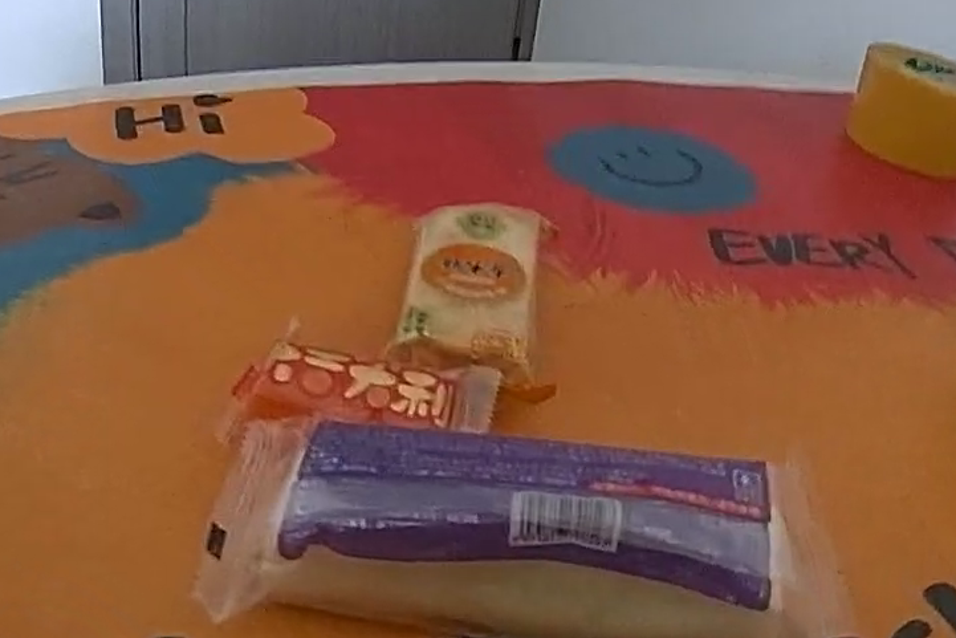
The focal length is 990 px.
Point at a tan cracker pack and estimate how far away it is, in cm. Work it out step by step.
Pixel: (478, 293)
Edges: (409, 269), (536, 297)
Size in pixels = √((536 − 409)² + (297 − 269)²) = 130 px
Physical size ≈ 3.8 cm
Depth = focal length × physical size / size in pixels = 990 × 3.8 / 130 = 28.9 cm
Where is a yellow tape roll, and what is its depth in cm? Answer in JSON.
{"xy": [922, 125], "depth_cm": 45.9}
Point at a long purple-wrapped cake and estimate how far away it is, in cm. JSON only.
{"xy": [524, 543], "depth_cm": 19.4}
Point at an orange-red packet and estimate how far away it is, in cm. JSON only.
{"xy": [365, 386], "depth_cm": 24.0}
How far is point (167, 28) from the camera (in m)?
1.653
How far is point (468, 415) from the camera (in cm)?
25.2
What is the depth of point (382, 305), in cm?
31.2
